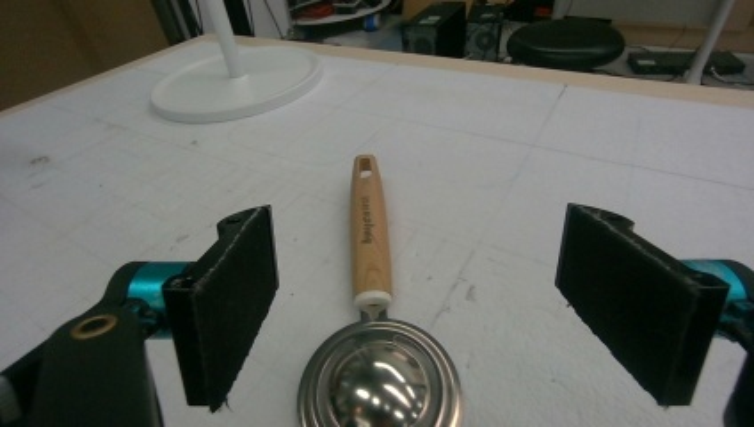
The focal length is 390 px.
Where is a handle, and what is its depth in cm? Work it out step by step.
Pixel: (370, 269)
Edges: (350, 237), (386, 235)
Apparent size = sqrt((386 - 350)^2 + (237 - 235)^2) = 36 px
Physical size ≈ 2.1 cm
Depth = focal length * physical size / apparent size = 390 * 2.1 / 36 = 22.8 cm
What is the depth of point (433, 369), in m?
0.18
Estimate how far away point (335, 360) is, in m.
0.18
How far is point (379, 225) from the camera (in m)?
0.23
